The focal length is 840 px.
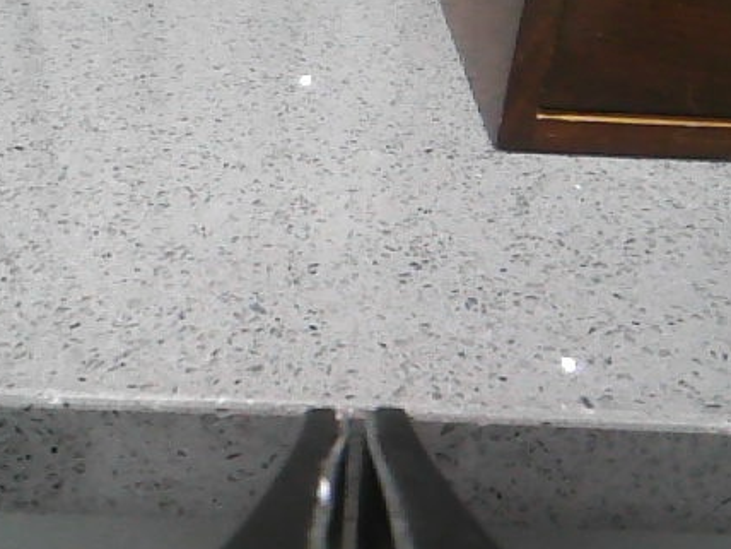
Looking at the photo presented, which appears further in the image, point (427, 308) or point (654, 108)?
point (654, 108)

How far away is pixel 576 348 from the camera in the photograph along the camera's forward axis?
21.1cm

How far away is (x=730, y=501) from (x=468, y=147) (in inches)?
5.37

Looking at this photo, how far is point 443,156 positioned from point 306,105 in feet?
0.187

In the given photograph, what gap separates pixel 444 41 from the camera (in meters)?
0.360

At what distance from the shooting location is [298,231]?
0.241 metres

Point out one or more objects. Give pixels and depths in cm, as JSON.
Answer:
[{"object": "dark wooden cabinet", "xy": [701, 7], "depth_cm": 25.7}]

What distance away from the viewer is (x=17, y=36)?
32.9 cm

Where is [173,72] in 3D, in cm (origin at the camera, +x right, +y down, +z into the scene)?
(-7.3, -7.6, 31.5)

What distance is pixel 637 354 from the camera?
211 mm

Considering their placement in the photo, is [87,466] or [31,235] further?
[31,235]

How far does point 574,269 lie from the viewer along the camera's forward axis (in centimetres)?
23.7

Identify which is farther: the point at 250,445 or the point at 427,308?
the point at 427,308

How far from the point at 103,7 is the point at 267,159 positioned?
0.143 m

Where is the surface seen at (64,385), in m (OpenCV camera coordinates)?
(-0.067, 0.025, 0.189)

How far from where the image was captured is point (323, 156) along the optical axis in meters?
0.275

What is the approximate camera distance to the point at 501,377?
20.2 cm

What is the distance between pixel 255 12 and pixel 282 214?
0.520 feet
